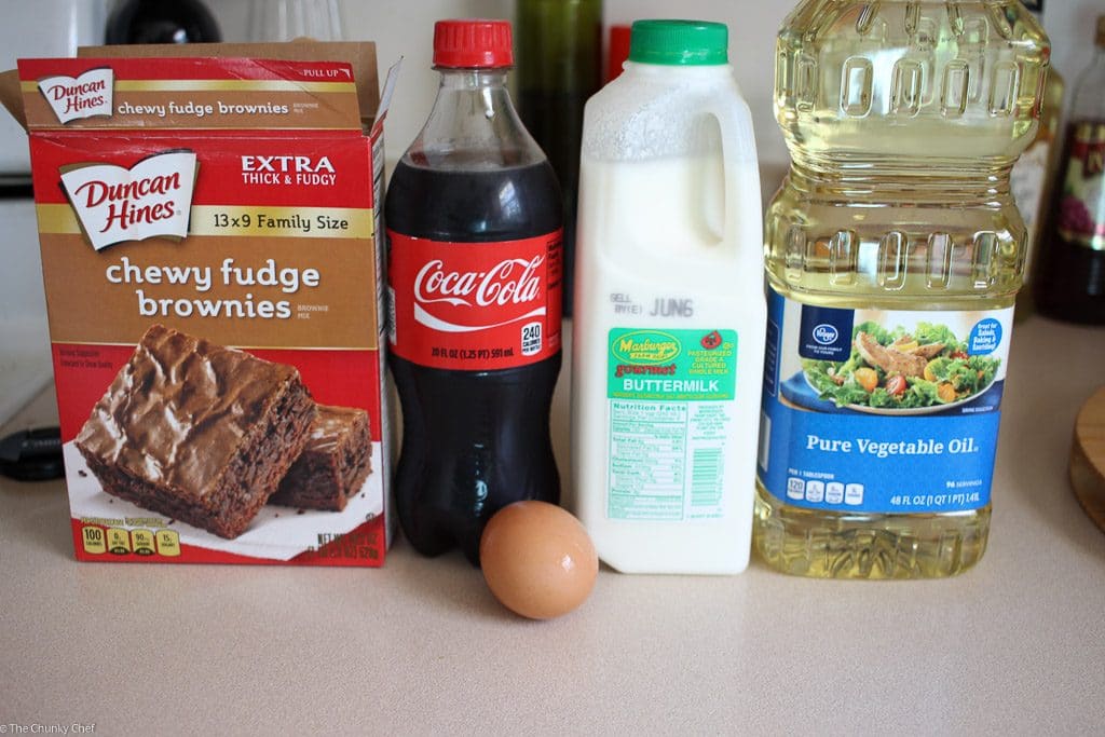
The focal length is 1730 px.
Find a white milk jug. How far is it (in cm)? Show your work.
Location: (669, 309)
Edge pixels: (664, 569), (673, 21)
Size in the image = sqrt((673 - 664)^2 + (569 - 21)^2) = 548 px
True size: about 22.0 cm
Depth = focal length * true size / size in the image = 1730 * 22.0 / 548 = 69.5 cm
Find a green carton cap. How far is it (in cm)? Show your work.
Location: (679, 42)
Edge pixels: (630, 41), (728, 44)
Size in the image = sqrt((728 - 630)^2 + (44 - 41)^2) = 98 px
True size: about 3.8 cm
Depth = focal length * true size / size in the image = 1730 * 3.8 / 98 = 67.1 cm
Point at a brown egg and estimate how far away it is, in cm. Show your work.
Location: (537, 559)
Edge pixels: (493, 516), (583, 602)
Size in the image = sqrt((583 - 493)^2 + (602 - 516)^2) = 124 px
True size: about 4.9 cm
Depth = focal length * true size / size in the image = 1730 * 4.9 / 124 = 68.4 cm
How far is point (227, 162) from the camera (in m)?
0.679
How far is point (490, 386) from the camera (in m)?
0.710
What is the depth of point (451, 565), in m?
0.741
